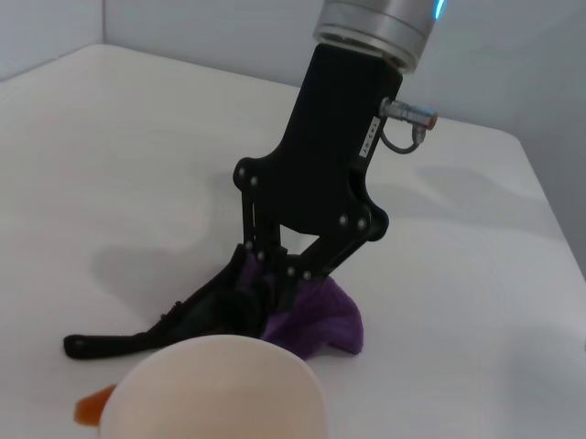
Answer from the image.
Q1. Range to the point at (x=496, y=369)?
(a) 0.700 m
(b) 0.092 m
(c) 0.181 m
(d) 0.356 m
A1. d

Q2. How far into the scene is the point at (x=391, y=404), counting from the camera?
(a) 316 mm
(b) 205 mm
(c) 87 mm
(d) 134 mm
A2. a

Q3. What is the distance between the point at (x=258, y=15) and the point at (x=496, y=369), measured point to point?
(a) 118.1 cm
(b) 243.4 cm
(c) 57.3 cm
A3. c

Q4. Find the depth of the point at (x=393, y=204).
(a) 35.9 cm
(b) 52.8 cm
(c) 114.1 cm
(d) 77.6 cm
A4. b

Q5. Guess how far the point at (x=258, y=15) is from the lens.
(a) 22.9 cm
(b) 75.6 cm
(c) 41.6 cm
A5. b

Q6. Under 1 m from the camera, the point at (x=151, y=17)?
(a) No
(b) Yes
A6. b

